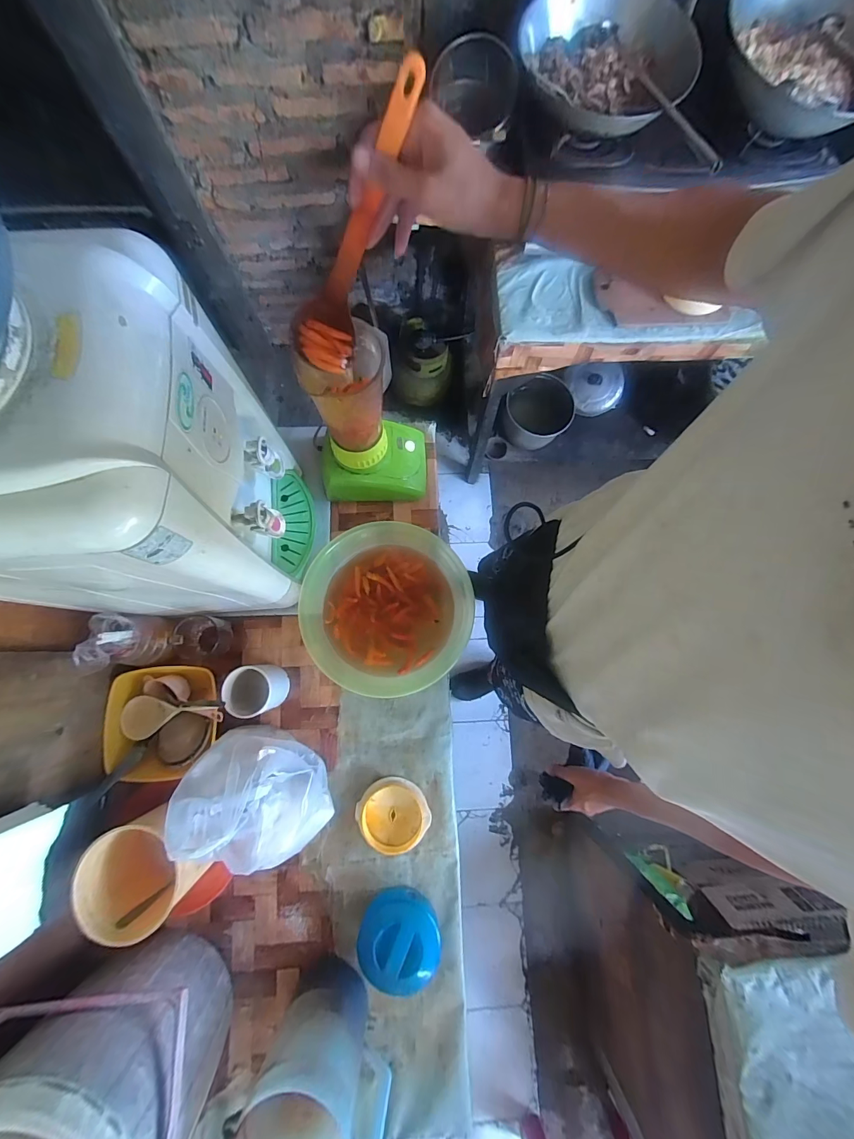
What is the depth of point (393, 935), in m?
0.624
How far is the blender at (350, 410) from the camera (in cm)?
67.9
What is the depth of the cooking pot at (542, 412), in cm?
146.9
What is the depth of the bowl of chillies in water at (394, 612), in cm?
72.4
